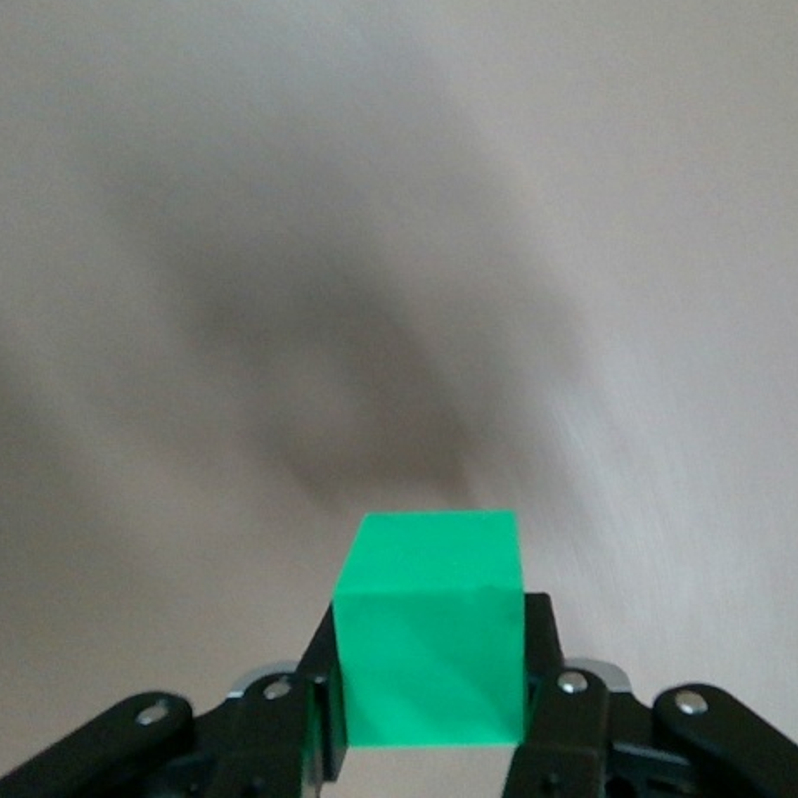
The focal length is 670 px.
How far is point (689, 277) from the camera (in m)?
0.217
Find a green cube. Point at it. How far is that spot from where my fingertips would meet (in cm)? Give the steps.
Where the fingertips would meet: pixel (441, 629), depth: about 16.4 cm
Green cube: pixel (430, 630), depth: about 12.7 cm
Forward = object depth - fingertip depth = 12.7 - 16.4 = -3.7 cm
Right of the fingertips: about 0.0 cm
Down from the fingertips: about -1.3 cm
Total distance = sqrt(forward^2 + right^2 + down^2) = sqrt((-3.7)^2 + 0.0^2 + (-1.3)^2) = 3.9 cm
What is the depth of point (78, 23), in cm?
21.5
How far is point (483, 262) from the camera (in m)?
0.218
